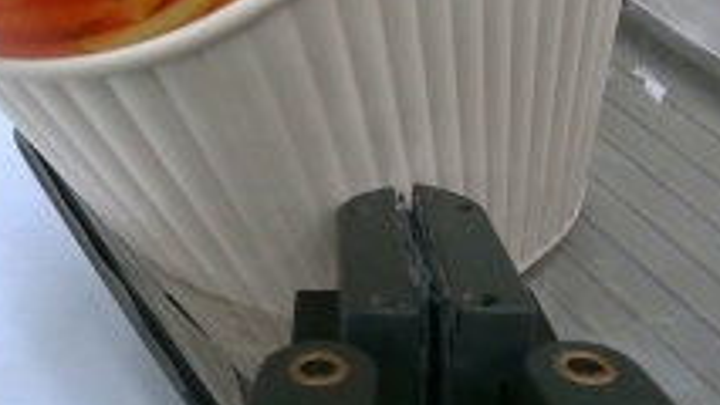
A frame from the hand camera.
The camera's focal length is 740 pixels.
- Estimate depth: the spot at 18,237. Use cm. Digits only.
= 20.3
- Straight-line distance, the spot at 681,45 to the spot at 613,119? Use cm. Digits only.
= 3.1
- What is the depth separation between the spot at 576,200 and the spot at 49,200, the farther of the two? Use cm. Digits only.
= 4.3
